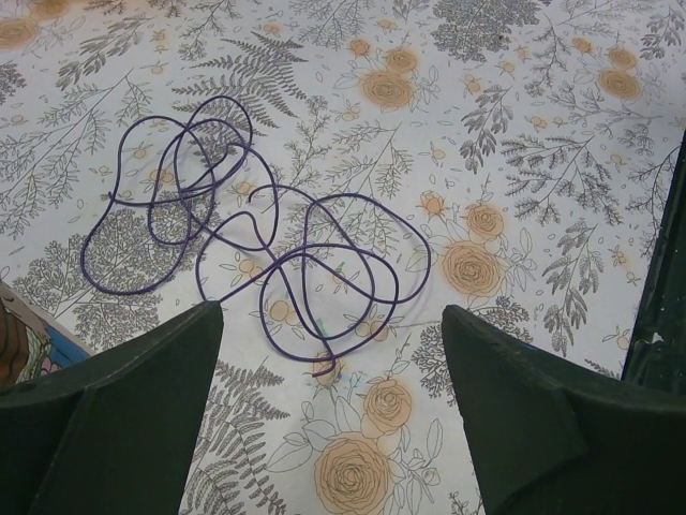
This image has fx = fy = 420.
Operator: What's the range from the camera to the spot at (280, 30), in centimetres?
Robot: around 37.5 centimetres
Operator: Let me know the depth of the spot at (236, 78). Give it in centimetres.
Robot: around 34.1 centimetres
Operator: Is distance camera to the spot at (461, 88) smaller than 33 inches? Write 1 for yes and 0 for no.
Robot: 1
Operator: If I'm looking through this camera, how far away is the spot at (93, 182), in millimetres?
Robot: around 284 millimetres
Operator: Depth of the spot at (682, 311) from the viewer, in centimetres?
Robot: around 28.0 centimetres
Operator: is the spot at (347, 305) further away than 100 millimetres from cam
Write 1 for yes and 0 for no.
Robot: 1
